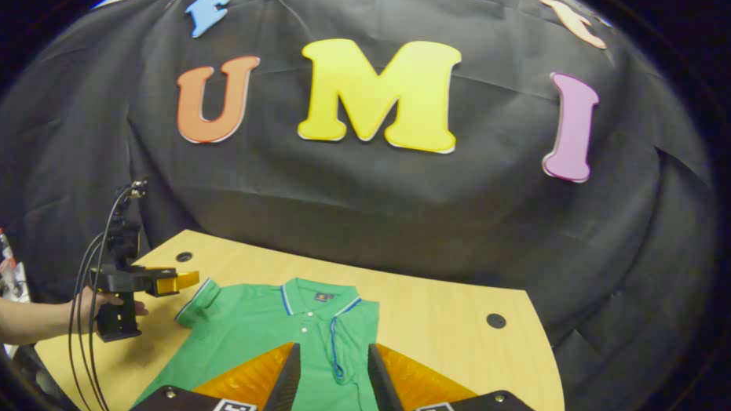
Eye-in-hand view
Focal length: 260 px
- point (380, 394) depth estimate: 4 in.
- range offset point (265, 221) behind point (507, 84): 8 in.
- point (397, 80) depth value: 18 in.
- farther from camera (point (423, 386) vs point (203, 201)): Point (203, 201).
- lens-to-point (400, 310) distance: 19 in.
- point (423, 386) to point (265, 221) straight line: 23 in.
- point (400, 310) to point (203, 201) straight line: 24 in.
